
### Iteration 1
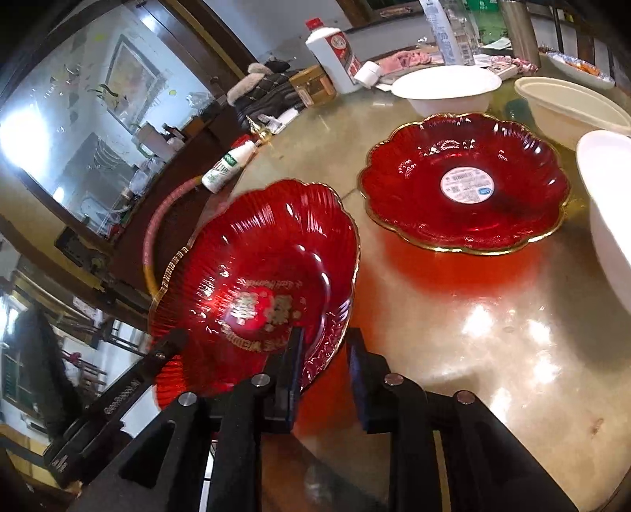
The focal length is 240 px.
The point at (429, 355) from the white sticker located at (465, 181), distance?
I get 13.3 centimeters.

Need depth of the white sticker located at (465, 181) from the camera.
Maybe 15.6 centimeters.

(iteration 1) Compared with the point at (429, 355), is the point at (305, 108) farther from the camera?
yes

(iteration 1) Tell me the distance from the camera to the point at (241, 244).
It's roughly 21.8 centimeters from the lens.


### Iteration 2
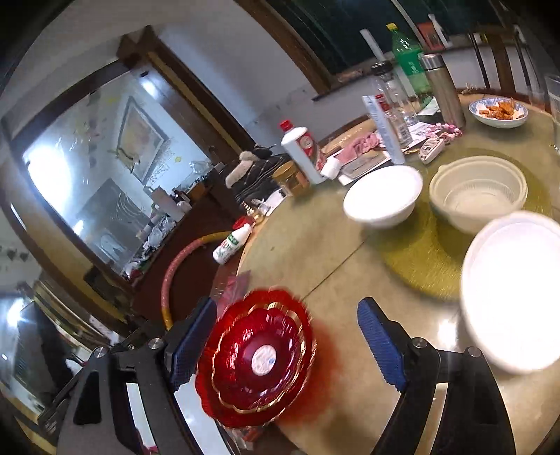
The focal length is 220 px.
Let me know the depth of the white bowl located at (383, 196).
Looks like 32.0 centimeters.


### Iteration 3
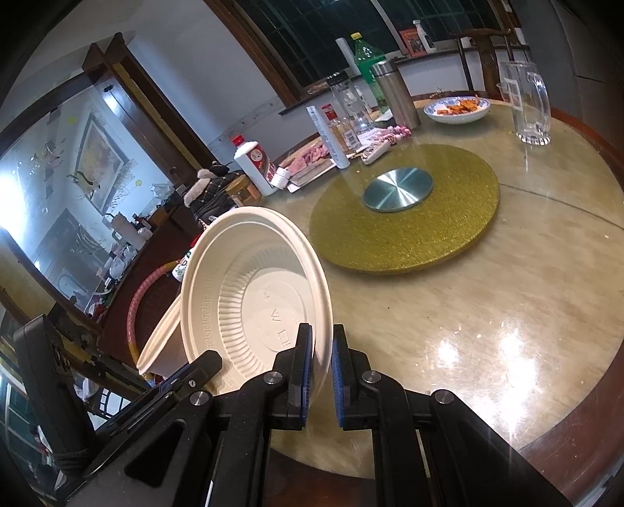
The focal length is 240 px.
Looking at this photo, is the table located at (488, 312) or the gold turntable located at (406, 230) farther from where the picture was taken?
The gold turntable is the more distant one.

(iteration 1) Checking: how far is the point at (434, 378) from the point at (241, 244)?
It comes to 19.5 centimeters.

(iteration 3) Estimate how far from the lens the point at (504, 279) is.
20.9 centimeters, roughly.

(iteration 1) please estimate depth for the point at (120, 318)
Its depth is about 83.4 centimeters.

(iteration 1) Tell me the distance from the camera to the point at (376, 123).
Roughly 31.9 centimeters.

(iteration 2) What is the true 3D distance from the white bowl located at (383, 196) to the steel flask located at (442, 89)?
34.5 centimeters

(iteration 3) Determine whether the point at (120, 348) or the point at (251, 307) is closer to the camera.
Should be the point at (251, 307).

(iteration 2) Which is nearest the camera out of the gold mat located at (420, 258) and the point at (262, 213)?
Pretty sure it's the gold mat located at (420, 258).

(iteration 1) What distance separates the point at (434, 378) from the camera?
13.5 centimeters or so.

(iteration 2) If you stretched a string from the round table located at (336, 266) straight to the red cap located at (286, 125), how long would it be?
About 36.3 centimeters, straight-line.

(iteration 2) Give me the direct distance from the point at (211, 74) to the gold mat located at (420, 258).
Best guess: 218.6 centimeters.

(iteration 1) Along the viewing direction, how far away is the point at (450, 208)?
Around 15.4 centimeters.

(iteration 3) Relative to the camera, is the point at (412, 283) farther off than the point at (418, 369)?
yes

